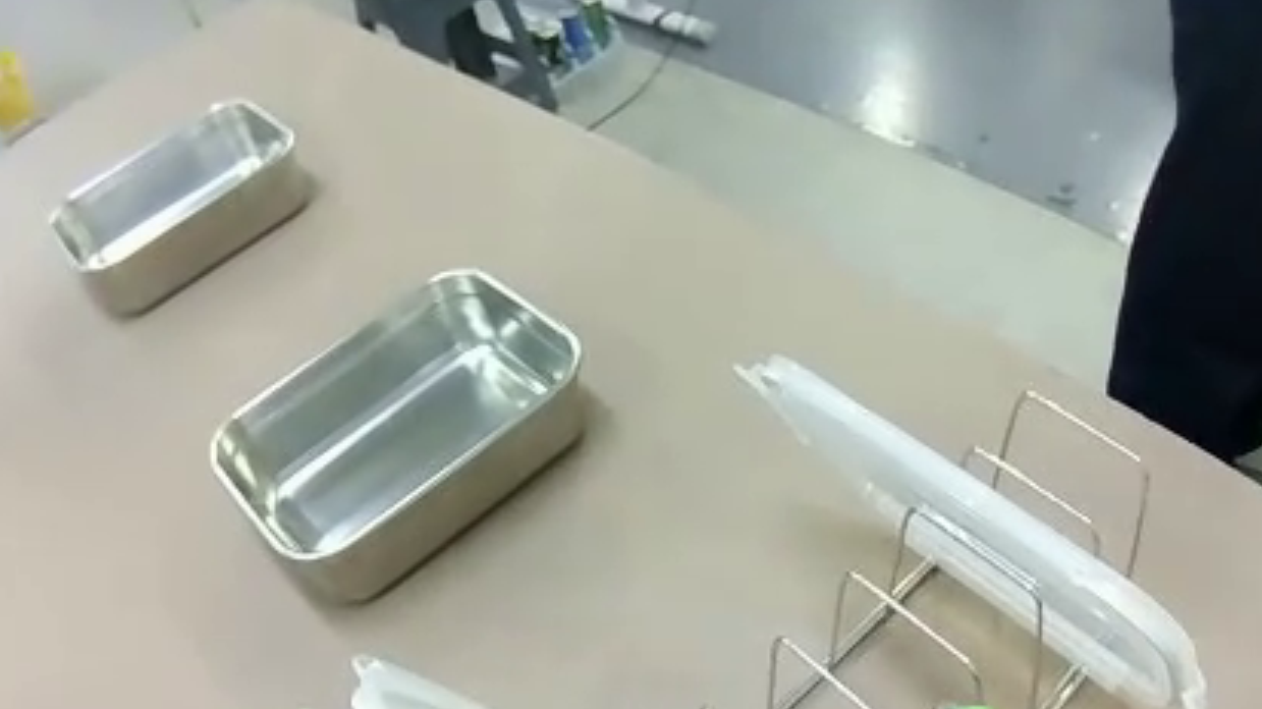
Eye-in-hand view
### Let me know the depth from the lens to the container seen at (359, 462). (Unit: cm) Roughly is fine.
62 cm

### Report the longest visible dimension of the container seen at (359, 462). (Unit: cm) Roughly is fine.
19 cm

